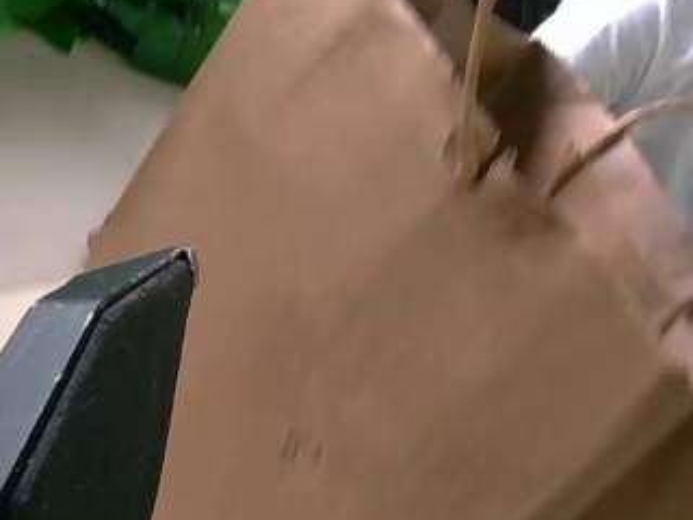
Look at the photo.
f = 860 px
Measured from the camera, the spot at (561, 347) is 13.0cm away.
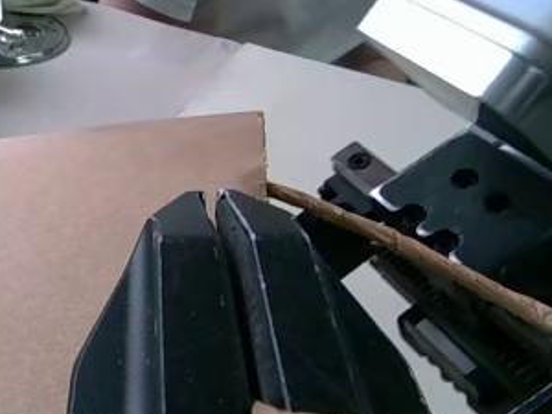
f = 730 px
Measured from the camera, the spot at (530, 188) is 14.6cm away.
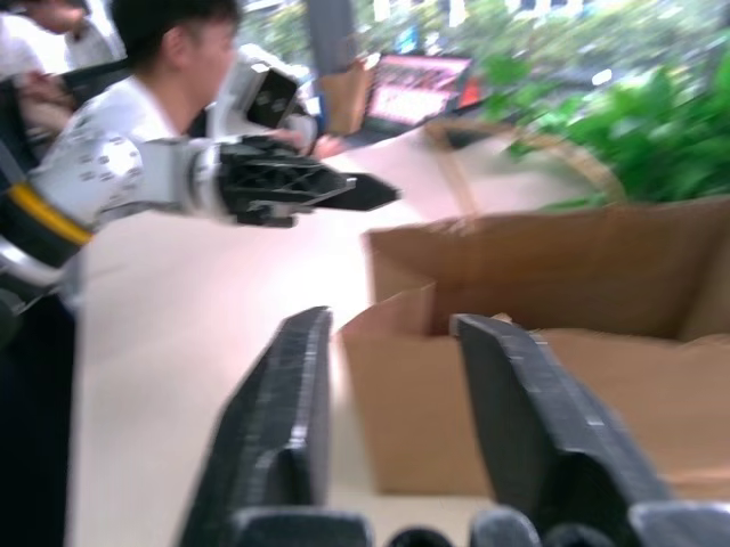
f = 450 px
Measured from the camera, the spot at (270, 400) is 6.4cm away.
